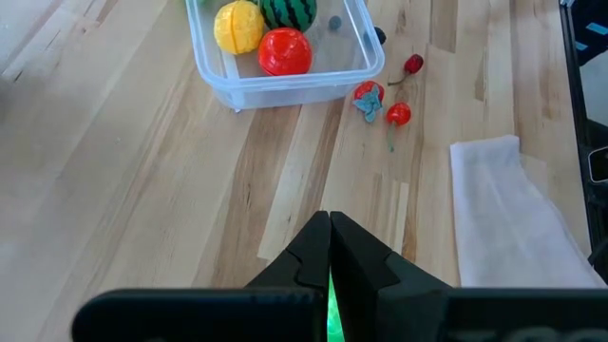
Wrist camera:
Tell me the distance between the camera and the red ball seen at (283, 50). In cm, please. Tell me briefly. About 30.1 centimetres from the camera.
State the distance between the gripper fingertips and the yellow fruit. In cm, please. Tell me briefly. Roughly 27.0 centimetres.
Is the red ball seen at (283, 50) to the gripper's left or to its right? Answer in a sentence. It's left for the red ball seen at (283, 50).
In the gripper's frame of reference, is the red ball seen at (283, 50) up or down from the jaws' axis, and how much? In cm, please. Answer in a sentence. I'd say 6.6 centimetres up.
